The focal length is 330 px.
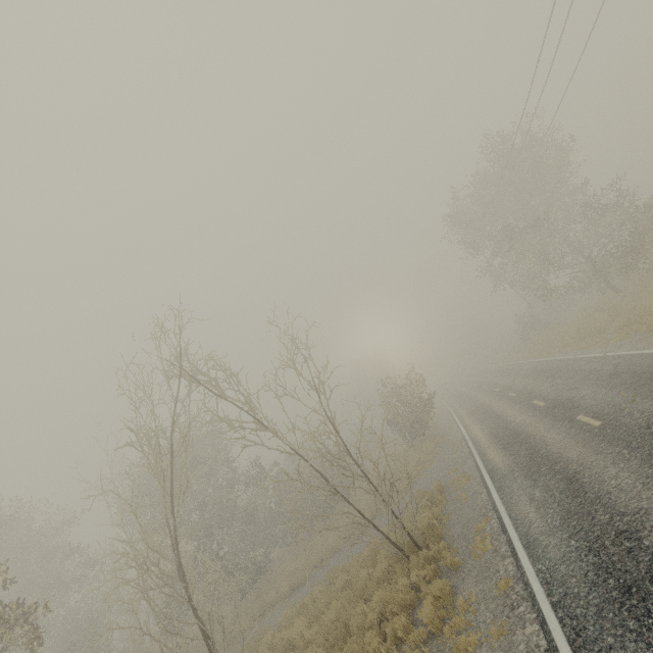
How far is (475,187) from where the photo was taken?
2459cm

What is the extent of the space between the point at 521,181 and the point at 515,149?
3.40 metres

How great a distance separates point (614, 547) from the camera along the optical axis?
5.50 metres

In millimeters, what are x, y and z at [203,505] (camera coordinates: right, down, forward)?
(-7472, 10883, 19844)

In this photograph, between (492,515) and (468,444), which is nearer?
(492,515)

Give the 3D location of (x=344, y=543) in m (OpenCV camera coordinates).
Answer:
(1.01, 12.27, 18.48)

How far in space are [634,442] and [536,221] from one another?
1717 centimetres

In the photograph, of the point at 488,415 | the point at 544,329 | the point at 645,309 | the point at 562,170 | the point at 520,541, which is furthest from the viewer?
the point at 544,329

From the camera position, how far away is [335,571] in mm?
13672

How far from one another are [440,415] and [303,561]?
64.7 ft

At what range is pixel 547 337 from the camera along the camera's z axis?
92.8ft

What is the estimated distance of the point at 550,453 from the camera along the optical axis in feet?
32.3

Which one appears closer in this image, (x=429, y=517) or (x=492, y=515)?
(x=492, y=515)

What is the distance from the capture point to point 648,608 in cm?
434

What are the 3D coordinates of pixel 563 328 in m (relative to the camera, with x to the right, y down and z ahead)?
(19.94, 0.13, 27.44)

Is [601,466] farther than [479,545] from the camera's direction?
No

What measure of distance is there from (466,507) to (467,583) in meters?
3.82

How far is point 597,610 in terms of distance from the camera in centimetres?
482

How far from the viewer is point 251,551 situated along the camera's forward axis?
20.7 m

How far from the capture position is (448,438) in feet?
72.7

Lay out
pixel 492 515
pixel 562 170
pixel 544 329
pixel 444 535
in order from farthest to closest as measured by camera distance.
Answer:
pixel 544 329, pixel 562 170, pixel 444 535, pixel 492 515

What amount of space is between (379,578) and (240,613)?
44.2 feet

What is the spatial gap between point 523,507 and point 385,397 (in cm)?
1833
